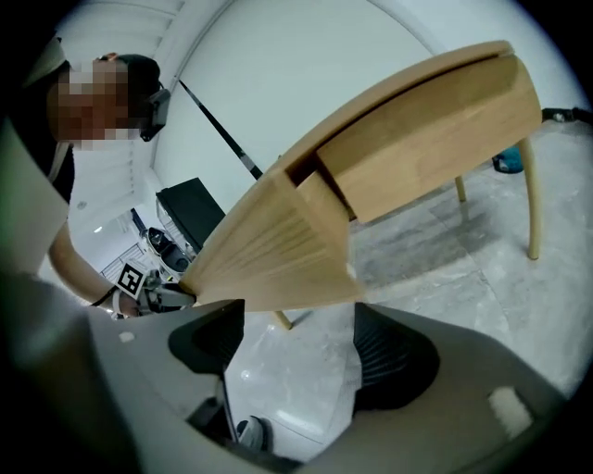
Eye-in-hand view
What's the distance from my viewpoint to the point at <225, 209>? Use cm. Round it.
Around 157 cm.
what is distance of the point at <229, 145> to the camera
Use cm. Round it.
Around 111 cm.
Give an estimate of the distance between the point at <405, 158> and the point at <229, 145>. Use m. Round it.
Around 1.47 m.
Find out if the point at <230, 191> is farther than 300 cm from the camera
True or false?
False.
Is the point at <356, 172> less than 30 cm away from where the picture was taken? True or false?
True.
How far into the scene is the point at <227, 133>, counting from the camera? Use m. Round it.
Around 1.12 m.
